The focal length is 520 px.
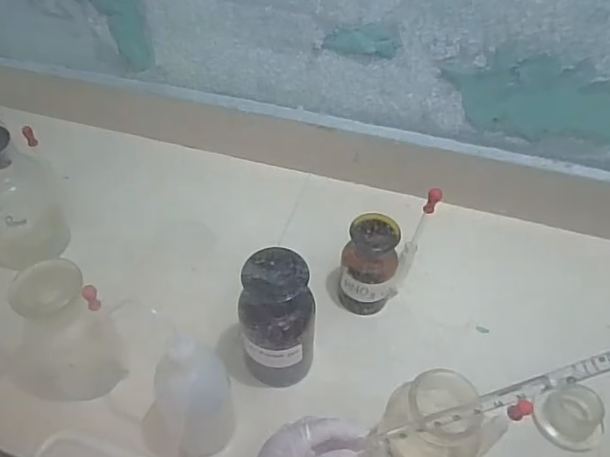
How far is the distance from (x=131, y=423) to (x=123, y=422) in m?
0.010

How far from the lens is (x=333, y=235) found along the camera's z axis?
31.04 inches

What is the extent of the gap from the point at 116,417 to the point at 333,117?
1.664 feet

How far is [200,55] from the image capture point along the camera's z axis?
30.97 inches

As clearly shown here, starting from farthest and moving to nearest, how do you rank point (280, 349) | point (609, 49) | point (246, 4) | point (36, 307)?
1. point (246, 4)
2. point (609, 49)
3. point (280, 349)
4. point (36, 307)

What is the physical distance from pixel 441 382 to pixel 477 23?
0.423 m

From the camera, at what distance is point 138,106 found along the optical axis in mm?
892

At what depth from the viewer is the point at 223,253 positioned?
0.771m

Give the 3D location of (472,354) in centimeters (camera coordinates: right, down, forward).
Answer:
(20.8, 15.8, 67.8)

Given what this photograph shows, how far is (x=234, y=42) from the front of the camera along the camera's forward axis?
0.750 m

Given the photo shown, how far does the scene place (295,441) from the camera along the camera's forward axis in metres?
0.444

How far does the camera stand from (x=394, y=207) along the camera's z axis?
80.9 centimetres

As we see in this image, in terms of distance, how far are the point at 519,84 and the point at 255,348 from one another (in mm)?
461

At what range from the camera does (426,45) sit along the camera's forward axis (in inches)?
26.40

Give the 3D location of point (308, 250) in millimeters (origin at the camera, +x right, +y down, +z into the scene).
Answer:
(3, 33, 775)

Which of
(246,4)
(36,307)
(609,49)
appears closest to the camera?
(36,307)

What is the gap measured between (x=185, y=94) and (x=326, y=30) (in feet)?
0.927

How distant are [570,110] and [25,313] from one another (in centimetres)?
67.2

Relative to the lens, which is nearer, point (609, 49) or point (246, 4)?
point (609, 49)

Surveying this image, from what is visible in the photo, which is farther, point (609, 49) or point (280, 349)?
point (609, 49)

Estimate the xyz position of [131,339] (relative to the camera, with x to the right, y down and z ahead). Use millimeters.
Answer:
(-209, 134, 605)

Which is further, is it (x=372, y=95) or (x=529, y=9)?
(x=372, y=95)

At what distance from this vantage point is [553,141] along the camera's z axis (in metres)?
0.713
